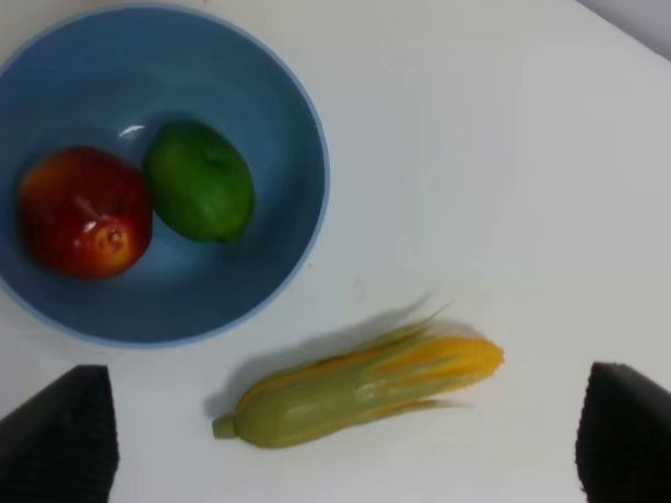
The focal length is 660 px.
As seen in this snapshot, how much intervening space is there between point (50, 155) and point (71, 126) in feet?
0.168

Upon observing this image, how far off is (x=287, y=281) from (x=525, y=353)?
20.8 centimetres

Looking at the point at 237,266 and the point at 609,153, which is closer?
the point at 237,266

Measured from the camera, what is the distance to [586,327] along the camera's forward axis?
0.498 meters

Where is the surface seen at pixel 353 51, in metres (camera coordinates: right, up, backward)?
(0.014, 0.151, -0.505)

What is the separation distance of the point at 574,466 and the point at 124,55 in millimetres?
409

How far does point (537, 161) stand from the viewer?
0.515 metres

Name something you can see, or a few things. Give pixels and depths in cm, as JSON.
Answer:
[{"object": "bowl", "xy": [270, 83], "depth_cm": 40.5}]

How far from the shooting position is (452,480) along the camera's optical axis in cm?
46.1

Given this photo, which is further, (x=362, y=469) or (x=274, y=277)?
(x=362, y=469)

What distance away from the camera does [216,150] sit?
1.340ft

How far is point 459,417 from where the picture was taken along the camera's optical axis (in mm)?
470

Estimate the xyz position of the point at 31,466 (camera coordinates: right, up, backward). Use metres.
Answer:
(-0.040, -0.028, -0.089)

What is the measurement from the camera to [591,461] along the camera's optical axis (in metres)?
0.117

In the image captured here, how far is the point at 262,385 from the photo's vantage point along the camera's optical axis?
42.0 centimetres

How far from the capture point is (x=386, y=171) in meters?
0.493

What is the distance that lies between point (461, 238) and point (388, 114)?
0.109 m

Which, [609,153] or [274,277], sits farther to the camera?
[609,153]
